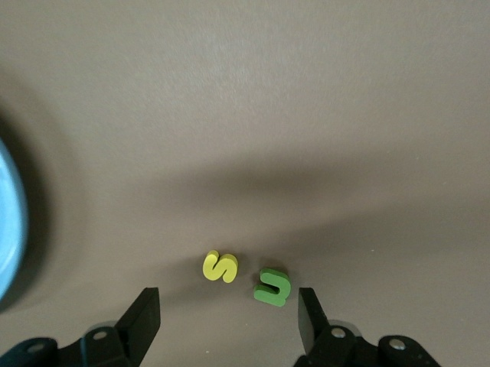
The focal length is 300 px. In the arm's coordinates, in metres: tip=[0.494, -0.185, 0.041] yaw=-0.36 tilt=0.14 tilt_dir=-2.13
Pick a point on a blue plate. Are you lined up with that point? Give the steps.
Blue plate: pixel (12, 196)
Where the gripper would land: (234, 261)
Offset right in the image: about -0.134 m
Offset up in the image: about 0.053 m
Image right, in the arm's axes = (cos(yaw), sin(yaw)) = (cos(-0.36), sin(-0.36)) = (0.936, -0.352)
Image up, in the arm's axes = (-sin(yaw), cos(yaw)) = (0.352, 0.936)
Move = offset right * image right + offset up * image up = -0.134 * (0.936, -0.352) + 0.053 * (0.352, 0.936) = (-0.107, 0.097) m
New position = tip + move = (0.494, -0.185) + (-0.107, 0.097) = (0.387, -0.088) m
Distance to move = sqrt((-0.107)^2 + 0.097^2) = 0.144 m
Lined up (within 0.02 m)? 0.144 >= 0.02, so no
